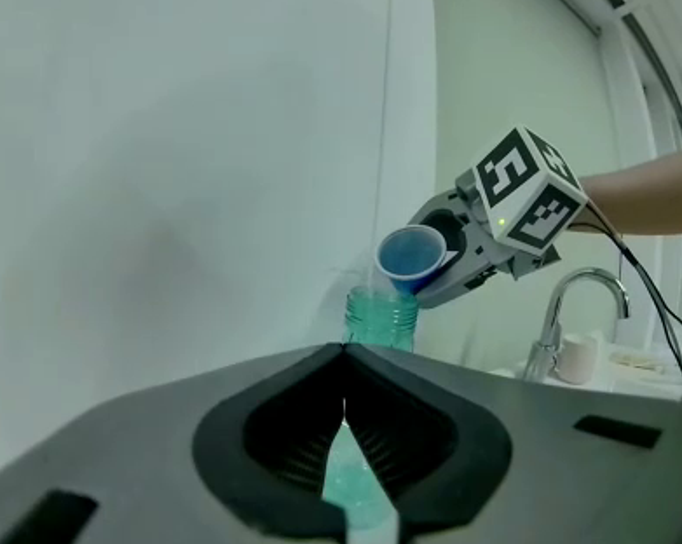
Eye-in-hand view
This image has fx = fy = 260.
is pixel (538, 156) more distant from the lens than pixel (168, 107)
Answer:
No
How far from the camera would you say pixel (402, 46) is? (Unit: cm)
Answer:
32.3 cm
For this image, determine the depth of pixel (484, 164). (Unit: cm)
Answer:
20.1 cm
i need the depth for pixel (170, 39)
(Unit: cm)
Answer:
22.9 cm
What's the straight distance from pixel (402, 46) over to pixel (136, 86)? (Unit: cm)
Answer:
40.6 cm
